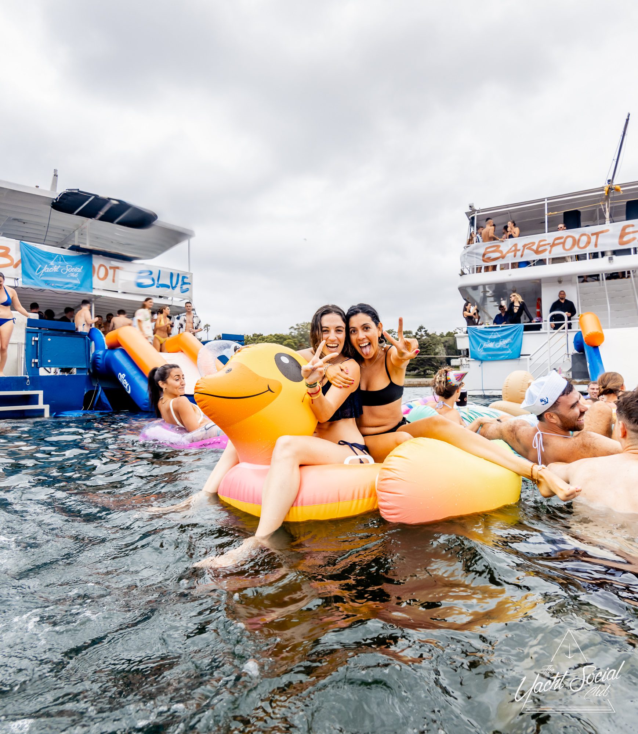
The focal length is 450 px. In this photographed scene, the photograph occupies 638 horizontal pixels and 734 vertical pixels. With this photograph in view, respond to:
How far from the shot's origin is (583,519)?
2662 millimetres

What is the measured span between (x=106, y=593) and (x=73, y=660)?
0.47 m

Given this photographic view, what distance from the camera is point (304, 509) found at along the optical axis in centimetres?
274

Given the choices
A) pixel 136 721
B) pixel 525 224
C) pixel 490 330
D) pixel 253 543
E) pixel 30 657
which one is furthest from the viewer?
pixel 525 224

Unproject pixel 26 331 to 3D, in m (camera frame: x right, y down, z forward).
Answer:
(-4.93, -0.60, 7.61)

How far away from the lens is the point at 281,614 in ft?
5.59

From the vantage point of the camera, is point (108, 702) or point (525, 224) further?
point (525, 224)

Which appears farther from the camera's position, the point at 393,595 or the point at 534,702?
the point at 393,595

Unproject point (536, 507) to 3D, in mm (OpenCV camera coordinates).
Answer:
(1510, 973, 3119)

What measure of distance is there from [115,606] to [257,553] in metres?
0.71

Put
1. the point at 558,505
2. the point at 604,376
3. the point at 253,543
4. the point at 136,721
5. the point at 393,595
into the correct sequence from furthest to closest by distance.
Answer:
the point at 604,376, the point at 558,505, the point at 253,543, the point at 393,595, the point at 136,721

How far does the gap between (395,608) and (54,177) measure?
1510cm

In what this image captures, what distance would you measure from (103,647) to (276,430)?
5.40 feet

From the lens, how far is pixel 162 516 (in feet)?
9.62

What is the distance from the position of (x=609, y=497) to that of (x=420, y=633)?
161 centimetres

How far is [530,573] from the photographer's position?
2.05 meters

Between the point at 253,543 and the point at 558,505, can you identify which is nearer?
the point at 253,543

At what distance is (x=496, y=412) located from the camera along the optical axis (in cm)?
573

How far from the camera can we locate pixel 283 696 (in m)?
1.27

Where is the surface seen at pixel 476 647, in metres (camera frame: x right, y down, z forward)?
(0.52, 0.93, 1.49)

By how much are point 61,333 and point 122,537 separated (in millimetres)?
6606

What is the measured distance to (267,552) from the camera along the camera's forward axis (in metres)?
2.32

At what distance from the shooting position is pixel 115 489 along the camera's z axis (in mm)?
3633
